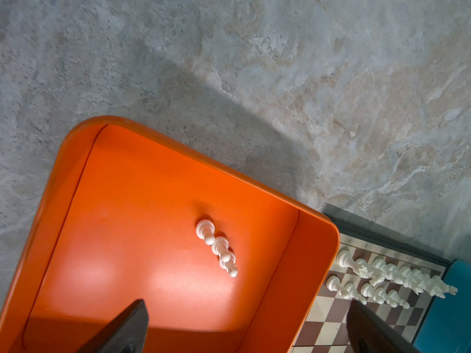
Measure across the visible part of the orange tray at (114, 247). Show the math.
Real size ≈ 18.6 cm
Edge pixels: (29, 235), (297, 331)
Apparent size = √((297 - 29)² + (331 - 235)²) = 285 px
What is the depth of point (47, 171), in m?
0.135
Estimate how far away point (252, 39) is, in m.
0.161
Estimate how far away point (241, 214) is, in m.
0.190
